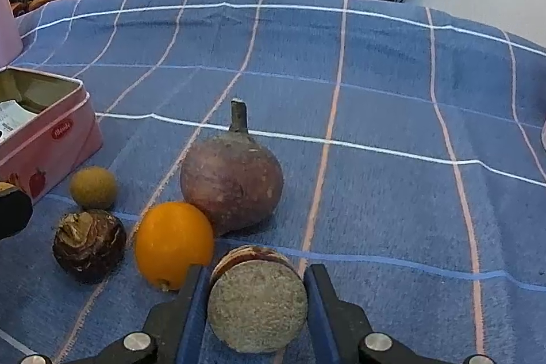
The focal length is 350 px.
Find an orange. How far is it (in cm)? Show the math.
Pixel: (173, 244)
Opposite edges: (137, 269), (205, 215)
Apparent size = √((205 - 137)² + (269 - 215)²) = 87 px
Physical size ≈ 3.8 cm
Distance = focal length · physical size / apparent size = 350 · 3.8 / 87 = 15.3 cm
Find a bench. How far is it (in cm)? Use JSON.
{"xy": [422, 190], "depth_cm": 19.4}
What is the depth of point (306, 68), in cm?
31.3
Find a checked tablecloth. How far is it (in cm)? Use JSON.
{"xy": [422, 132], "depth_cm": 24.0}
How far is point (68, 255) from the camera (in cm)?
14.7
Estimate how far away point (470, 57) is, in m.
0.277
